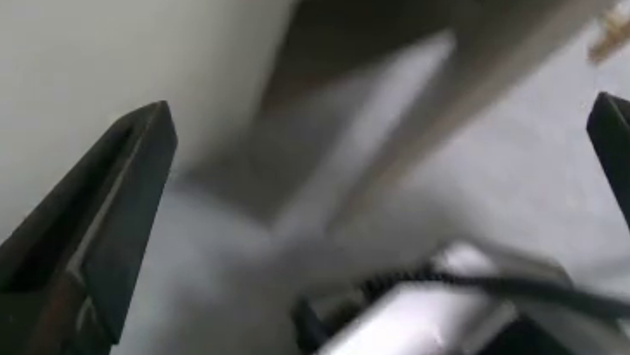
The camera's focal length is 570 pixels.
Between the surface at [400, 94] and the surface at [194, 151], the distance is 364 millimeters.
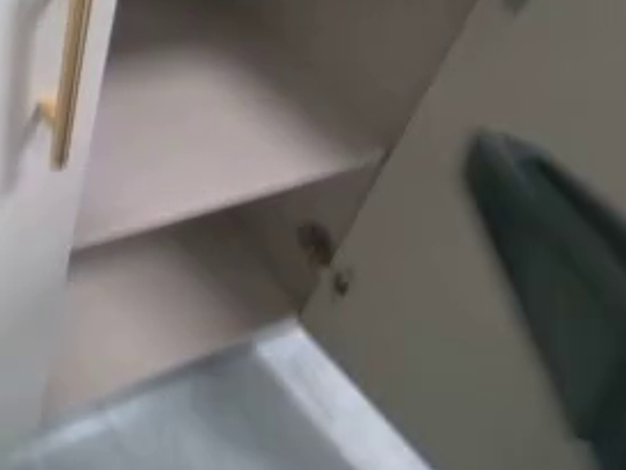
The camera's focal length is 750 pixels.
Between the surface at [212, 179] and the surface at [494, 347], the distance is 320 millimeters.
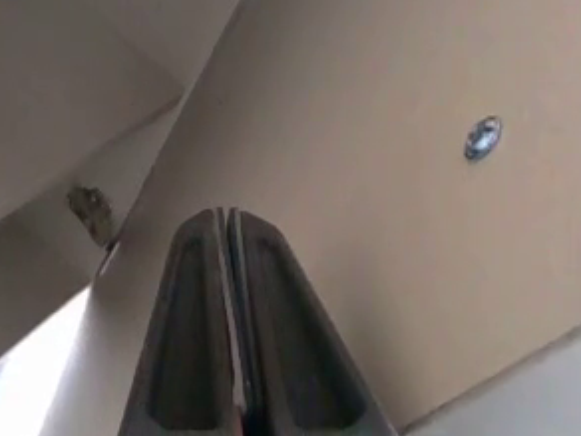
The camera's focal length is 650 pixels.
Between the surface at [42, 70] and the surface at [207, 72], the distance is 116 millimeters.
